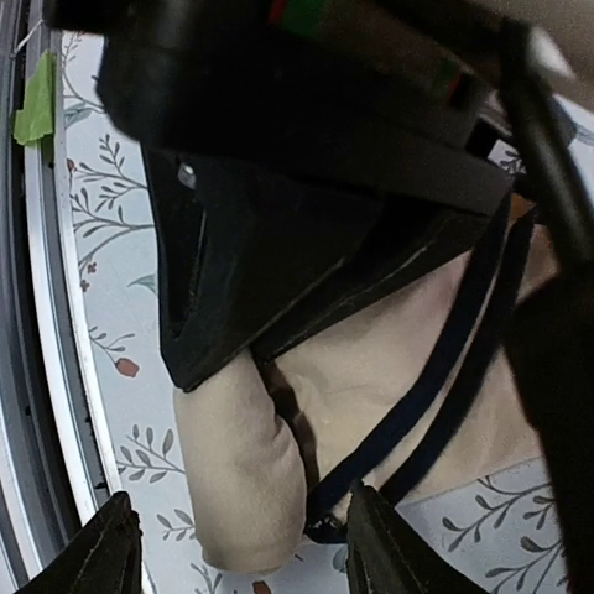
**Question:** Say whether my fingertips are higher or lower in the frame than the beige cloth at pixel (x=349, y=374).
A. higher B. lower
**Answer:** B

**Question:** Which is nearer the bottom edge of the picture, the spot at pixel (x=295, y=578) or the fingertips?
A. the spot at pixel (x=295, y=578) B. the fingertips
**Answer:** A

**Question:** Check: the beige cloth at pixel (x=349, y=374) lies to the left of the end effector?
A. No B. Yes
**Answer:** A

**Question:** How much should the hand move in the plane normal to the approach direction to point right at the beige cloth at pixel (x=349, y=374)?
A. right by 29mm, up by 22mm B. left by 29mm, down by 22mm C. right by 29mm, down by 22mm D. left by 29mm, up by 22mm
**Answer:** A

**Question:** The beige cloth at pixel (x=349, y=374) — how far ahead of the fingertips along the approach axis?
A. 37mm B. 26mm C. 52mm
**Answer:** B

